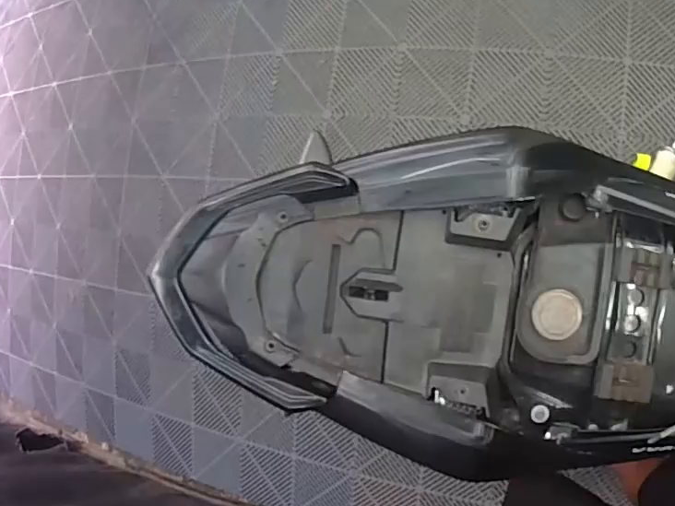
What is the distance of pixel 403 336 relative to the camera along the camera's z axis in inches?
23.10

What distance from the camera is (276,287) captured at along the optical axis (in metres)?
0.59

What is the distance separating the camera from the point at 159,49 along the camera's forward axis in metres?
1.81

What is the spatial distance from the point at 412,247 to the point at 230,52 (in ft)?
4.48

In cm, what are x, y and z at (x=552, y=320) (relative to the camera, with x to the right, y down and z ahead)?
(22.4, 7.0, 56.1)

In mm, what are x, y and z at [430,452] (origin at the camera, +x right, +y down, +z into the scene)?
(99, 220, 594)

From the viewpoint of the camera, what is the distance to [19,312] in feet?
7.11

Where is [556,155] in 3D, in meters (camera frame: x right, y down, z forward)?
(0.228, -0.107, 0.561)

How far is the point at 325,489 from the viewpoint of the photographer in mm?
1537

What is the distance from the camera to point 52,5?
2118 mm

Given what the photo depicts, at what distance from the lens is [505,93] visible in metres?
1.32

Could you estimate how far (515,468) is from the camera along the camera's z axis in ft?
2.16

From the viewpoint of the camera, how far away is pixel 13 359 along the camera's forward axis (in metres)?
2.19
